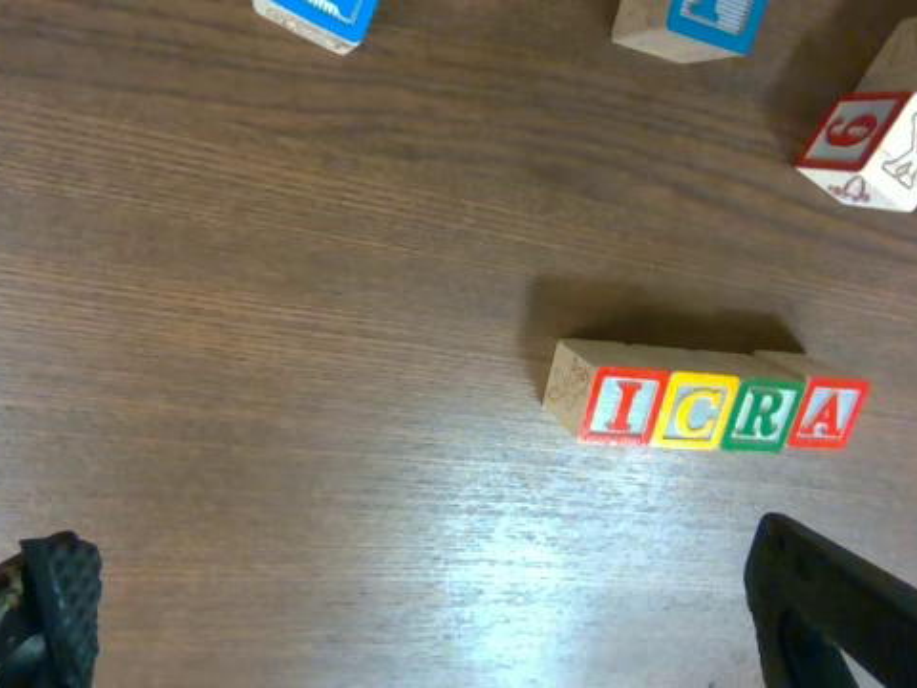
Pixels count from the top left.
Q1. you're the gripper. is the block at pixel column 885, row 144 less than 21 inches from your fingertips?
a: Yes b: No
A1. a: Yes

Q2. Along the approach direction, how far must the gripper still advance to reach the cube at pixel column 681, row 29?
a: 5.1 inches b: 8.3 inches
A2. a: 5.1 inches

Q3. How big is the sideways gap from the hand to the cube at pixel column 681, row 29, and which way?
a: 3.2 inches to the right b: 3.2 inches to the left
A3. a: 3.2 inches to the right

Q4. In the end effector frame, what up/down move lines me up with the cube at pixel column 681, row 29?
a: 3.0 inches up b: 3.0 inches down
A4. a: 3.0 inches up

